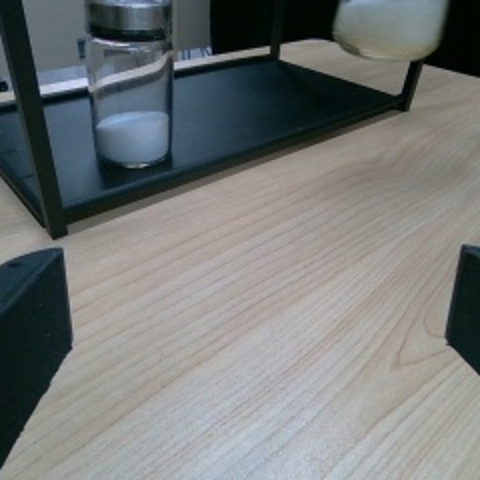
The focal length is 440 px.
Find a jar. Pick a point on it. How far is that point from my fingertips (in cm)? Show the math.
Where the fingertips would meet: at (249, 269), depth ~ 11.4 cm
Jar: at (129, 51), depth ~ 27.6 cm
Ahead = object depth - fingertip depth = 27.6 - 11.4 = 16.2 cm
Right of the fingertips ~ -6.2 cm
Down from the fingertips ~ -12.8 cm
Distance = sqrt(ahead**2 + right**2 + down**2) = sqrt(16.2**2 + (-6.2)**2 + (-12.8)**2) = 21.6 cm
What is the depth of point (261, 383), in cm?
18.9
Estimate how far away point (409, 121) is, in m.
0.458
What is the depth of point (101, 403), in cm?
17.8
